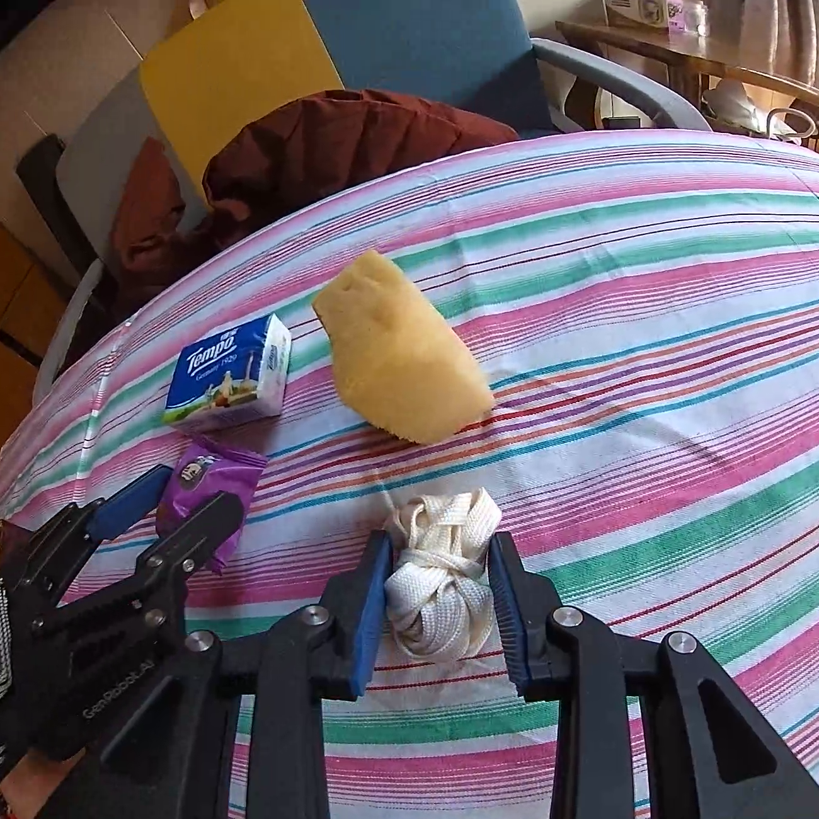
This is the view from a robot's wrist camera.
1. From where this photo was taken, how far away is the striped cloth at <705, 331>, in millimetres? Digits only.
145
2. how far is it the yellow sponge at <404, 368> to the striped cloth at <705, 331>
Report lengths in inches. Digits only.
5.6
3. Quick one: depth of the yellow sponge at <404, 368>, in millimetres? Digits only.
106
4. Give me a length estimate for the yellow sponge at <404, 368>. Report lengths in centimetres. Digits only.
7.3
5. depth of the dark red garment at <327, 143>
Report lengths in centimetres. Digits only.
32.3
